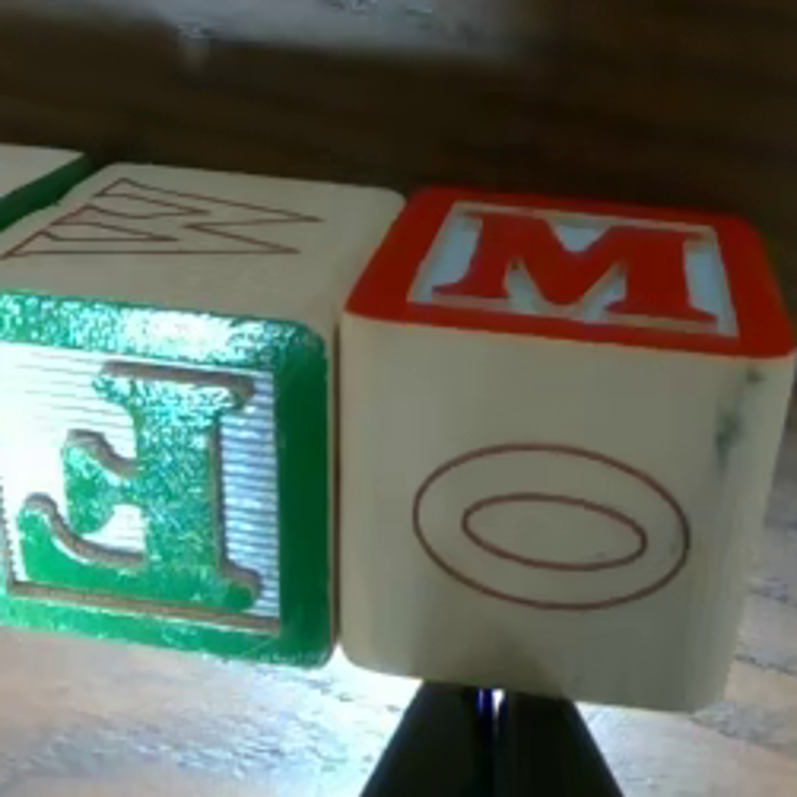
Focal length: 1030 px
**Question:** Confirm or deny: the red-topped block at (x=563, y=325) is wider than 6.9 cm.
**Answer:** No

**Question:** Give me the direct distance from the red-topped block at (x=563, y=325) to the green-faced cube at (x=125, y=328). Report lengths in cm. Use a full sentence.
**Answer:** The red-topped block at (x=563, y=325) and the green-faced cube at (x=125, y=328) sit about 2.8 cm from each other.

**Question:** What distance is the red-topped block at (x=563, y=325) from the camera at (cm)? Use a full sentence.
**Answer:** The range from the camera to the red-topped block at (x=563, y=325) is 6.6 cm.

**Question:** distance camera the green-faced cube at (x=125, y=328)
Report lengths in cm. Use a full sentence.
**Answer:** The distance from the camera to the green-faced cube at (x=125, y=328) is 6.5 cm.

